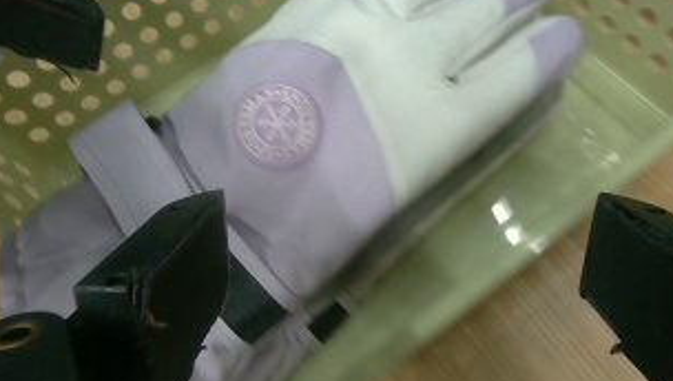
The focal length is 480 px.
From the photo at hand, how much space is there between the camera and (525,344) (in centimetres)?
19.1

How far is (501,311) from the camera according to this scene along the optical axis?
0.198 m

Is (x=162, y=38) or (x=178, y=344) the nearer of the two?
(x=178, y=344)

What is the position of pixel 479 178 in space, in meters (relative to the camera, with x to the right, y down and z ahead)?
(0.061, -0.005, 0.203)

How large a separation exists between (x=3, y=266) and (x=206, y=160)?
8.8cm

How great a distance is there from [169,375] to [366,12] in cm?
14.4

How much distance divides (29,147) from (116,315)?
0.226 m

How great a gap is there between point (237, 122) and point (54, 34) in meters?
0.057

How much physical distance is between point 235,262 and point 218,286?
67 millimetres

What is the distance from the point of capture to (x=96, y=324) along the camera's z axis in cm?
6.4

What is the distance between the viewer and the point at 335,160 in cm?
16.3

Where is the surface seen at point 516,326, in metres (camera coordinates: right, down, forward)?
(0.075, 0.056, 0.194)

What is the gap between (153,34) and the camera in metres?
0.251

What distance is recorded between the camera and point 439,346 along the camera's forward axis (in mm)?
196

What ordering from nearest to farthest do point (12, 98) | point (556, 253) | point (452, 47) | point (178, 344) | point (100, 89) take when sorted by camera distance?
point (178, 344), point (452, 47), point (556, 253), point (12, 98), point (100, 89)

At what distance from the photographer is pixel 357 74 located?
17.0 centimetres

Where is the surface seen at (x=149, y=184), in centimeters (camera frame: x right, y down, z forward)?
(-6.4, -0.2, 16.8)

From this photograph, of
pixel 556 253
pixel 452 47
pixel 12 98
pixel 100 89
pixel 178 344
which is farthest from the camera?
pixel 100 89

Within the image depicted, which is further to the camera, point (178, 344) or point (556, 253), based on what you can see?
point (556, 253)

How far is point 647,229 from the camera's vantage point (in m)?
0.077

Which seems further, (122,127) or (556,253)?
(556,253)

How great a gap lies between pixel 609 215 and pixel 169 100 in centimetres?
24.4

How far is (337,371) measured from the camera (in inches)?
7.80
